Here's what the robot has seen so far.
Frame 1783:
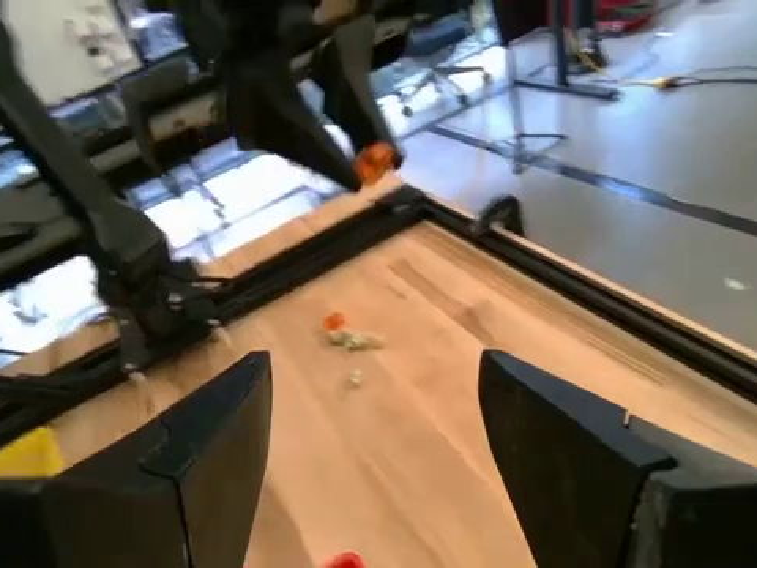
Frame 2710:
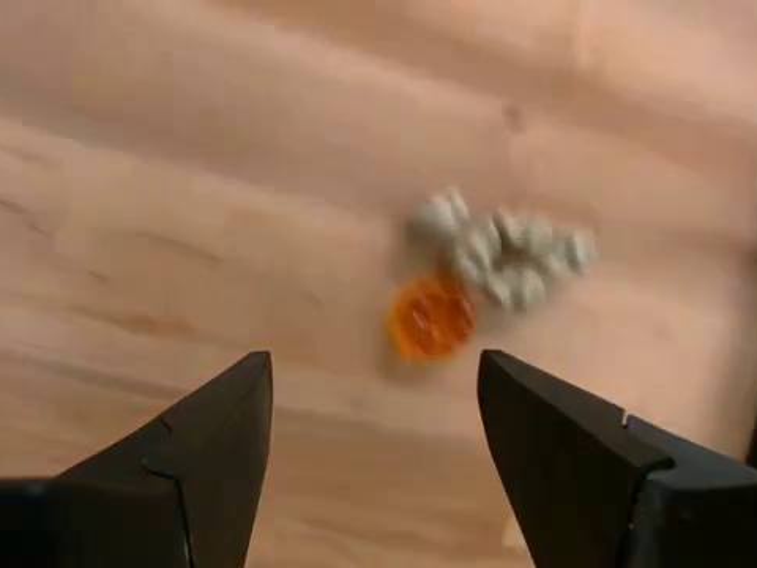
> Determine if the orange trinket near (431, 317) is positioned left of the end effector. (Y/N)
N
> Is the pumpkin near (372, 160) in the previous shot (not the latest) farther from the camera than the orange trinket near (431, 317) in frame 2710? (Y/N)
Y
